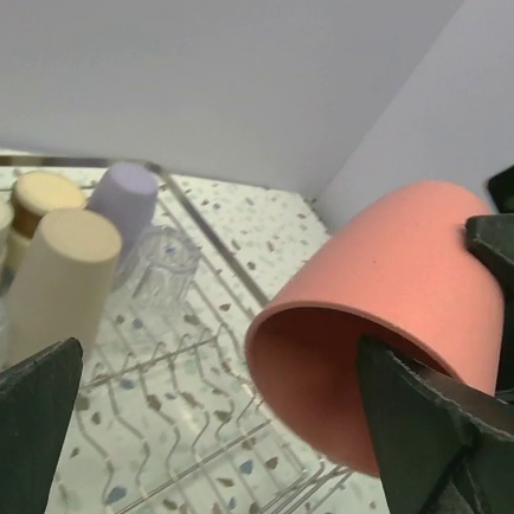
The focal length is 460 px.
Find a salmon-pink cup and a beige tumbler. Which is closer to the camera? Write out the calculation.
Salmon-pink cup: pixel (397, 280), depth ≈ 13.2 cm
Beige tumbler: pixel (60, 289), depth ≈ 33.8 cm
Comparison: 13.2 < 33.8
Closer: salmon-pink cup
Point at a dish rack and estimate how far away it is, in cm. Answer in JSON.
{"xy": [175, 460], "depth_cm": 42.7}
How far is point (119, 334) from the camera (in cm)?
49.6
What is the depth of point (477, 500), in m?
0.075
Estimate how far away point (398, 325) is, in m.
0.119
